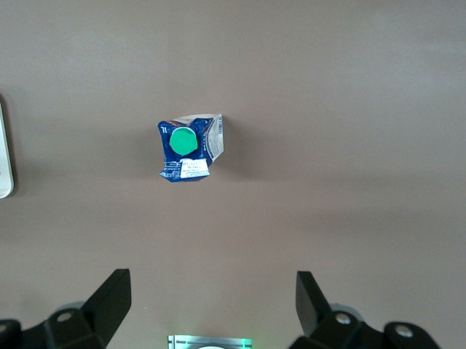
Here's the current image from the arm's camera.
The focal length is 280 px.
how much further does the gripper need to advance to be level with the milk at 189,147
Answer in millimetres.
Along the gripper's pointing direction, the milk at 189,147 lies ahead of the fingertips by 186 millimetres.
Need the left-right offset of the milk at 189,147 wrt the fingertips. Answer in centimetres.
With respect to the gripper tips, the lateral displacement of the milk at 189,147 is 4.2 centimetres to the left.
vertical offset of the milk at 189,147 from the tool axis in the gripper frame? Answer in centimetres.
In gripper coordinates, the vertical correction needed to align with the milk at 189,147 is 7.2 centimetres up.
